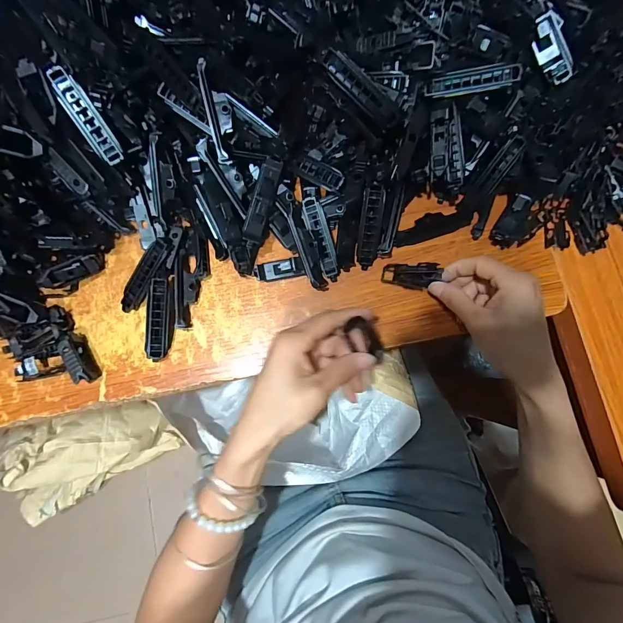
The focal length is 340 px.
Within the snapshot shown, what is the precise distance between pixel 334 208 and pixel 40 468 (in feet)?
2.51

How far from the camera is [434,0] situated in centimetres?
29.0

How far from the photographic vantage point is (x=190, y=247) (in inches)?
13.14

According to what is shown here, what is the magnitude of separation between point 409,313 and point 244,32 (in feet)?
0.92

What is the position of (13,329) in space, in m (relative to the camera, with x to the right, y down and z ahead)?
(-0.273, 0.016, 0.312)

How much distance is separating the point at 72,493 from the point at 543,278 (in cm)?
98.6

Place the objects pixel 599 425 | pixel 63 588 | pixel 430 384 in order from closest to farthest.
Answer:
pixel 599 425, pixel 430 384, pixel 63 588

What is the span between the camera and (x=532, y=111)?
0.30 meters

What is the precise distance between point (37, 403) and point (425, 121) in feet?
1.43

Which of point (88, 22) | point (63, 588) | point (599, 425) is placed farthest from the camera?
point (63, 588)

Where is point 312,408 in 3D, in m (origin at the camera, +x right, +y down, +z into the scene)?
(0.001, 0.070, 0.245)

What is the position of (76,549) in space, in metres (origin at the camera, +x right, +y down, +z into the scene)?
(-0.592, 0.597, 0.855)

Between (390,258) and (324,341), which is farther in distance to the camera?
(390,258)

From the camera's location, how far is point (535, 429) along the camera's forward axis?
0.28 meters

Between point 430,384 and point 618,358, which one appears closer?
point 618,358

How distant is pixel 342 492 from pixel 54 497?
73.4 centimetres

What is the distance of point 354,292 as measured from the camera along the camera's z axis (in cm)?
33.4

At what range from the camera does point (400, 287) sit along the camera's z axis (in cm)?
33.5

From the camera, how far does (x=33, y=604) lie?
80.9 cm

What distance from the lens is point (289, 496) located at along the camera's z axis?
15.69 inches

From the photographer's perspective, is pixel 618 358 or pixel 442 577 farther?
pixel 618 358

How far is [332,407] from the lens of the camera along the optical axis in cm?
43.6

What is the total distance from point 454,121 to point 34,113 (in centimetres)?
34.7
